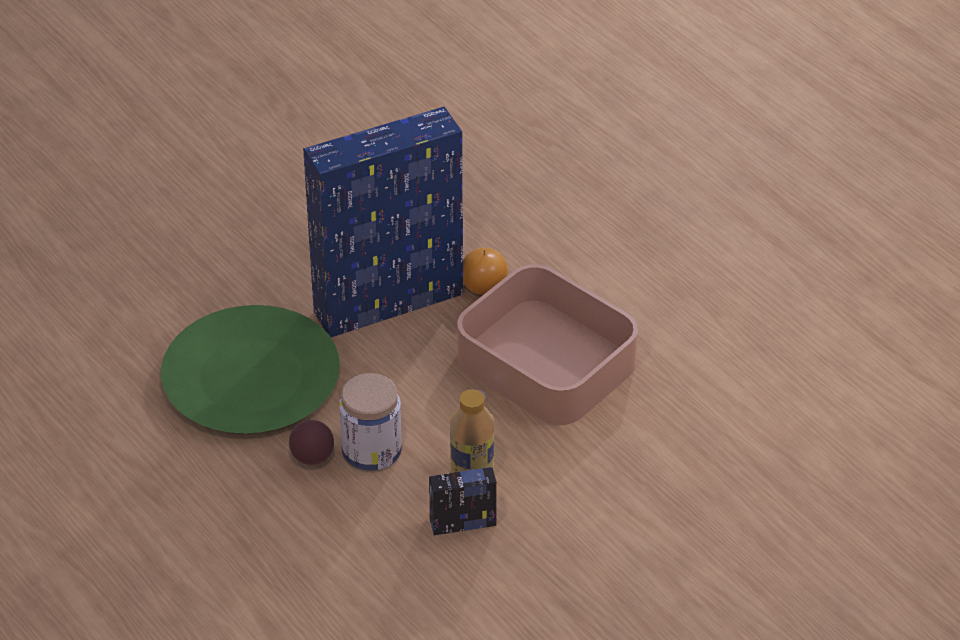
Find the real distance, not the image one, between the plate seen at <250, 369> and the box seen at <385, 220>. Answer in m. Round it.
0.3 m

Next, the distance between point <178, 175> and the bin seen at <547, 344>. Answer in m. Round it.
0.6 m

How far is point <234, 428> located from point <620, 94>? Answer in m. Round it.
0.9 m

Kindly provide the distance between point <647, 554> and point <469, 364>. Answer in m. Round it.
0.4 m

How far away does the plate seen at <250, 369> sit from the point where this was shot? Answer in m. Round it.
3.2 m

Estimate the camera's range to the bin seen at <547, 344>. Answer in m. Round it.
3.2 m

